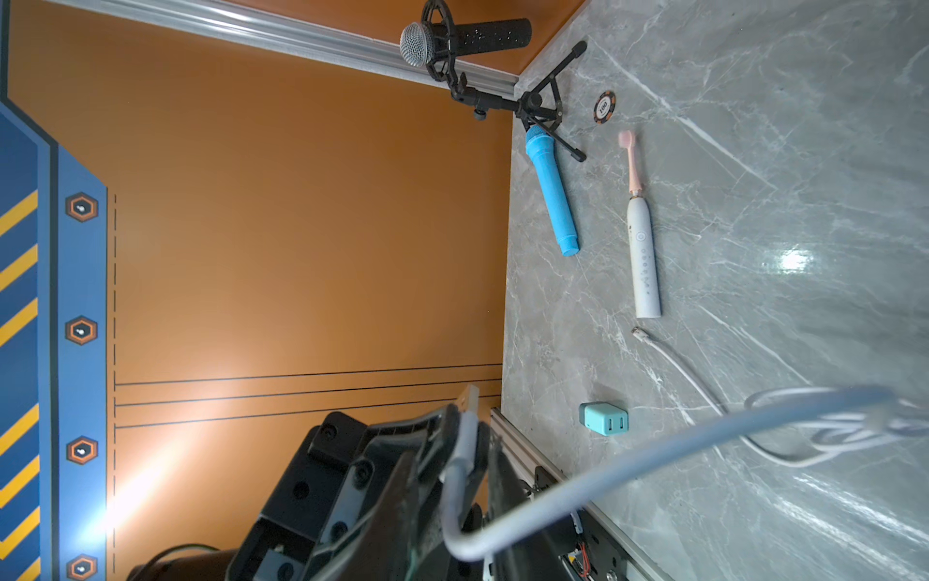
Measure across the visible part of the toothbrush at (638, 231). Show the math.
True span ≈ 21.5 cm
Edges: (628, 130), (648, 317)
Span in the image = √((648 − 628)² + (317 − 130)²) = 188 px
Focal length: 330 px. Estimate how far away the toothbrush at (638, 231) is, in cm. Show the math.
Distance = focal length × true span / span in the image = 330 × 21.5 / 188 = 37.7 cm
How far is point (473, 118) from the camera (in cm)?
76.7
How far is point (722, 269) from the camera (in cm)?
31.5
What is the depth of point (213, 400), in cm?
62.7
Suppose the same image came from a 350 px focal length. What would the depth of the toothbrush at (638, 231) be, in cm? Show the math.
Distance = focal length × true span / span in the image = 350 × 21.5 / 188 = 40.0 cm
